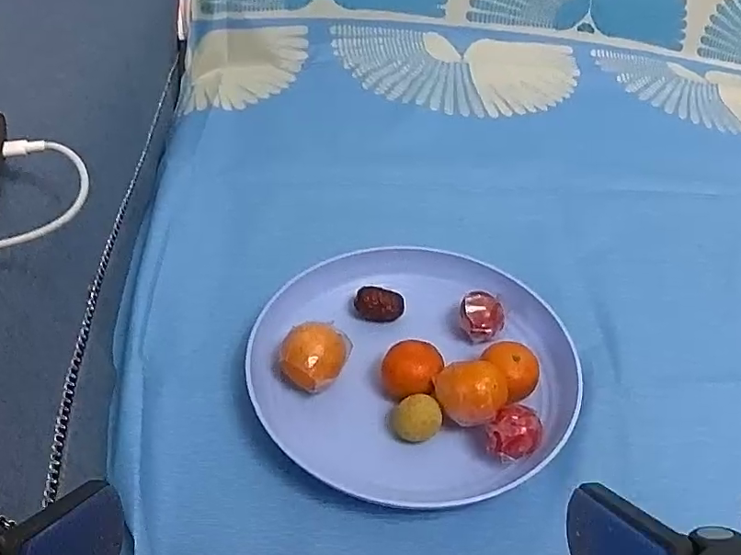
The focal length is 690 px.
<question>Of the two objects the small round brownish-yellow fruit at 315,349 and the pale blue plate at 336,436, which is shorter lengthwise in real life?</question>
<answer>the small round brownish-yellow fruit</answer>
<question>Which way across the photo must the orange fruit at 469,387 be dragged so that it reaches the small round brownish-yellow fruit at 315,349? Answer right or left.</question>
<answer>left</answer>
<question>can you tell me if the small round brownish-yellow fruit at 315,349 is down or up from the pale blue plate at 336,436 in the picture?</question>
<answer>up</answer>
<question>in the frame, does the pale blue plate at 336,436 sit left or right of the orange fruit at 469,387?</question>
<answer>left</answer>
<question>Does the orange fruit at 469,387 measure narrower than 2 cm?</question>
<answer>no</answer>
